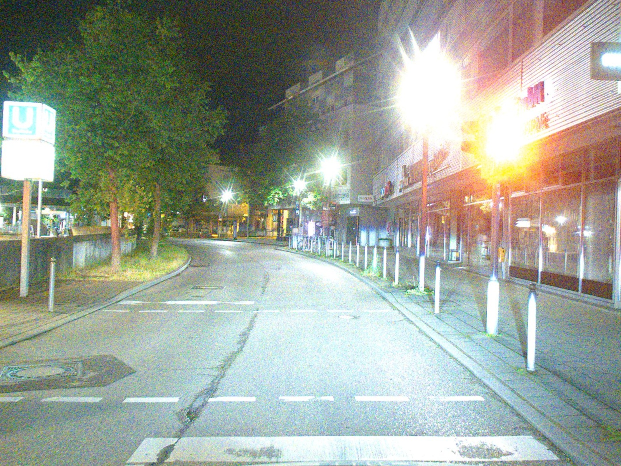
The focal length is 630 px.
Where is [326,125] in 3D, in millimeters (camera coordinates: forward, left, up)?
(55377, -1439, 9090)

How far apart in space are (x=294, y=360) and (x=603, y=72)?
5284 millimetres

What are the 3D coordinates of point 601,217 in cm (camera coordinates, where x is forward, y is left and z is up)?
(1319, -624, 32)

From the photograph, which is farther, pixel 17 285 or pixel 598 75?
pixel 17 285

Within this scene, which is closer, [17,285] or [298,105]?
[17,285]

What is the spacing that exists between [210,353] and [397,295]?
268 inches

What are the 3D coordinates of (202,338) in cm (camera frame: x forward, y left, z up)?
(904, 154, -144)

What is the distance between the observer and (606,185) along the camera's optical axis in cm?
1306

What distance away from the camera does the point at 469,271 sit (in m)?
22.0

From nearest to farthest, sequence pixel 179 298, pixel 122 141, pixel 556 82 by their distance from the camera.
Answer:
pixel 556 82, pixel 179 298, pixel 122 141

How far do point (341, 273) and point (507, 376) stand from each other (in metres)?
15.0

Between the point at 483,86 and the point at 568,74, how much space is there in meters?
7.40

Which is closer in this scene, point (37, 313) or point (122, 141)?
point (37, 313)

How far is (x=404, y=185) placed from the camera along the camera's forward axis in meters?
28.9

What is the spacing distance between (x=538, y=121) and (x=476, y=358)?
6878 millimetres

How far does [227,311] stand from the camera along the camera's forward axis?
11.8 meters

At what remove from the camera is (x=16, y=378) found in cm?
649

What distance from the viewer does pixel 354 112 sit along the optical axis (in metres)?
50.6

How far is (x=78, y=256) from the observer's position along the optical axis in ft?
63.7

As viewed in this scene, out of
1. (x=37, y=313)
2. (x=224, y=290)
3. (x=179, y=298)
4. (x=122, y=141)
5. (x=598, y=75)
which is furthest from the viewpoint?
(x=122, y=141)

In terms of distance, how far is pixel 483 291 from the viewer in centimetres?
1489

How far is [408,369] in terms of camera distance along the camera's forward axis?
22.8 feet

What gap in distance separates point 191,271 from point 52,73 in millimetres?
8803
